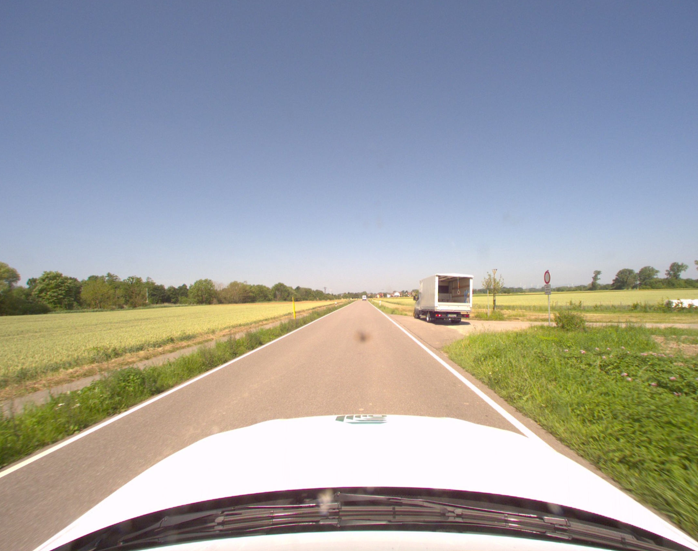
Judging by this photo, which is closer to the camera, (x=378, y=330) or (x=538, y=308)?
(x=378, y=330)

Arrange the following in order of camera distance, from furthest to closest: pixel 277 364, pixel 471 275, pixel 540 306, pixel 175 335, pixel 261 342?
pixel 540 306
pixel 471 275
pixel 175 335
pixel 261 342
pixel 277 364

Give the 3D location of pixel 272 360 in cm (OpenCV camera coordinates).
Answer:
(-199, 218, 807)

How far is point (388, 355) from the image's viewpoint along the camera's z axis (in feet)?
25.9

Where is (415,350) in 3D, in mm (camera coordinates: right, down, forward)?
(1865, 2084, 8682)

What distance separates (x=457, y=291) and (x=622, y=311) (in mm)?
20791

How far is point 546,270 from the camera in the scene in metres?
13.7

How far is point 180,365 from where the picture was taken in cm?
706

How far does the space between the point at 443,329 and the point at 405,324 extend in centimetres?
229

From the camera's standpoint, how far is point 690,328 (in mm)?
13390

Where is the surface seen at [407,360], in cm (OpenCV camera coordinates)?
(139, 200, 735)

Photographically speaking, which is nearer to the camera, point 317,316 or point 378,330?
point 378,330

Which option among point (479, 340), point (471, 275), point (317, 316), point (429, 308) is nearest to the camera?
point (479, 340)

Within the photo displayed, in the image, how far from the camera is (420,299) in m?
21.5

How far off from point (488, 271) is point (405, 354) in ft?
79.5

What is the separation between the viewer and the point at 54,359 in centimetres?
994

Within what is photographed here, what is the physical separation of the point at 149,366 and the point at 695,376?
9617mm

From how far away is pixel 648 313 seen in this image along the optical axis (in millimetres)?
26094

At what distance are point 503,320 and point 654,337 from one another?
359 inches

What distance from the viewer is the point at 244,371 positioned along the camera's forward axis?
690 cm

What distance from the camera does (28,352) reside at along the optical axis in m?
11.8

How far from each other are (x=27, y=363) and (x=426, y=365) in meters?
11.6

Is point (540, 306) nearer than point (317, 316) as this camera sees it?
No
